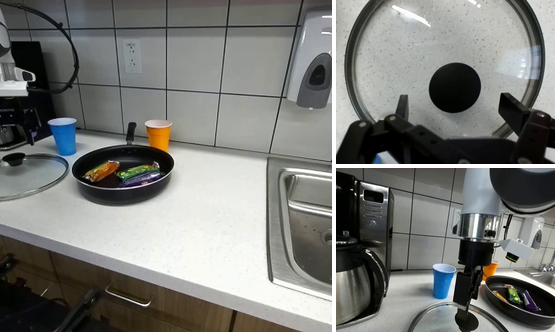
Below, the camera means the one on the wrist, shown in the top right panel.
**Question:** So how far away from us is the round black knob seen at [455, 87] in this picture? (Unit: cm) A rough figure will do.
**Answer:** The camera is 18 centimetres from the round black knob seen at [455, 87].

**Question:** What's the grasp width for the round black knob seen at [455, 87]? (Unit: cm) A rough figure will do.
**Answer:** I'd say 6 centimetres.

